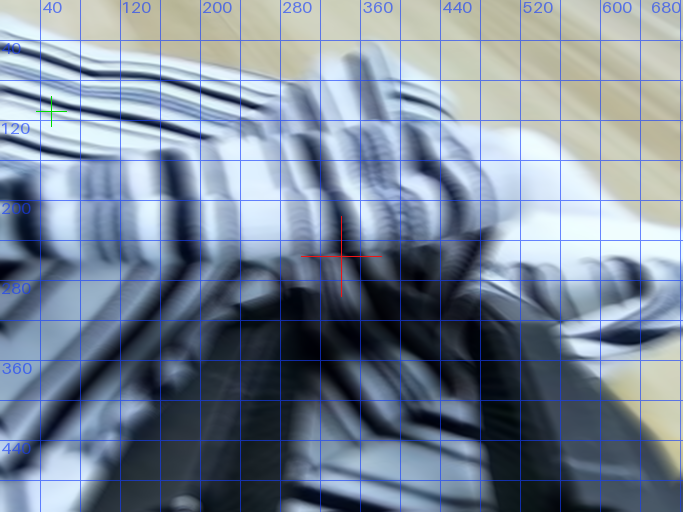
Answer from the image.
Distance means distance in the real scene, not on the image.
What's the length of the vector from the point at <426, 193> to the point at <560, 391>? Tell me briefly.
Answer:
Roughly 1.4 inches in a straight line.
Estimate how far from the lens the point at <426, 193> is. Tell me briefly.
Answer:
Looks like 2.8 inches.
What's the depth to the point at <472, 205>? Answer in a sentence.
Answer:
It's 2.8 inches away.
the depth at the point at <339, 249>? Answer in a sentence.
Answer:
The point at <339, 249> sits about 2.8 inches away.
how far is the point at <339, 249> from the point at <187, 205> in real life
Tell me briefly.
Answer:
Roughly 1.0 inches in a straight line.
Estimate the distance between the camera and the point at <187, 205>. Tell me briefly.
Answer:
About 2.9 inches from the camera.
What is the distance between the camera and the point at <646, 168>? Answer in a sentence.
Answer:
It's roughly 6.8 inches from the lens.
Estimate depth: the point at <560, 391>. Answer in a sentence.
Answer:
The camera is 2.3 inches from the point at <560, 391>.
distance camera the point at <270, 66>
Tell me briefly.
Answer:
7.8 inches, roughly.
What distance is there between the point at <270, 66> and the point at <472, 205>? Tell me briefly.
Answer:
Roughly 6.0 inches in a straight line.
